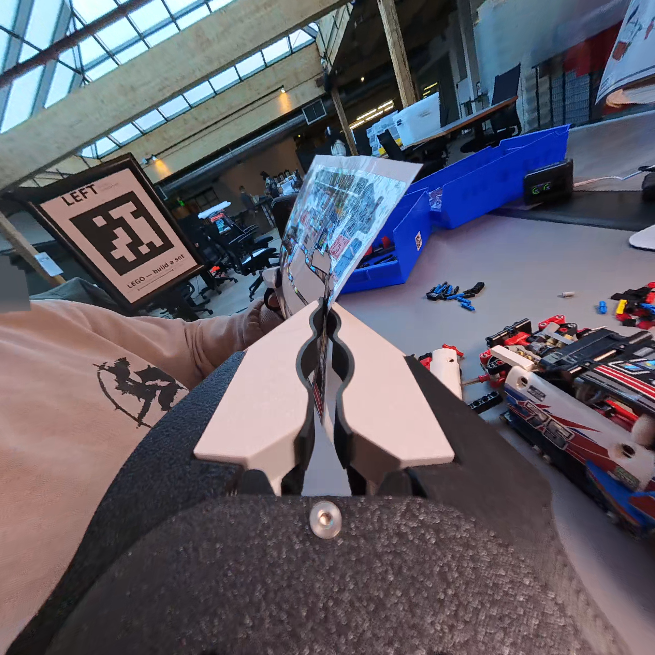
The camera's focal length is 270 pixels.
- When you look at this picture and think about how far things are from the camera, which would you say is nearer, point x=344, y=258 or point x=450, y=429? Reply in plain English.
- Of point x=344, y=258 and point x=450, y=429, the camera is closer to point x=450, y=429.
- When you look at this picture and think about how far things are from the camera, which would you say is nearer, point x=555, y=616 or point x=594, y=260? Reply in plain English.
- Of point x=555, y=616 and point x=594, y=260, the camera is closer to point x=555, y=616.
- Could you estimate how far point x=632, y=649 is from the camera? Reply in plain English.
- Point x=632, y=649 appears at a camera distance of 12.2 centimetres.
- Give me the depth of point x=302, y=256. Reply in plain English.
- The depth of point x=302, y=256 is 19.8 centimetres.
